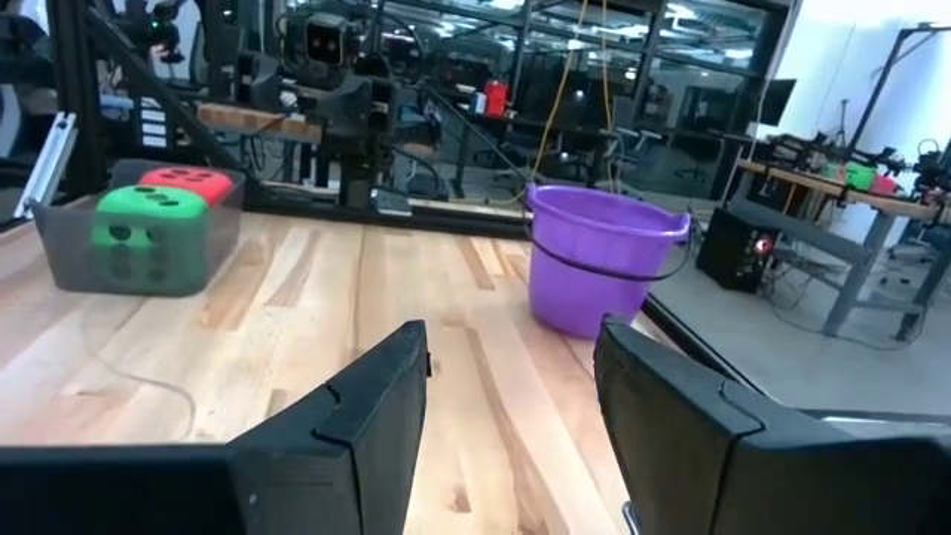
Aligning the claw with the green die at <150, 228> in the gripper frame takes 0.29 m to the left and 0.06 m down.
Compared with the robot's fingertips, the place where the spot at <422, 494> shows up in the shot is lower.
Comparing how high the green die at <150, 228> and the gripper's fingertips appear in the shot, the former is higher.
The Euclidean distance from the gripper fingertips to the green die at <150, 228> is 0.43 m.
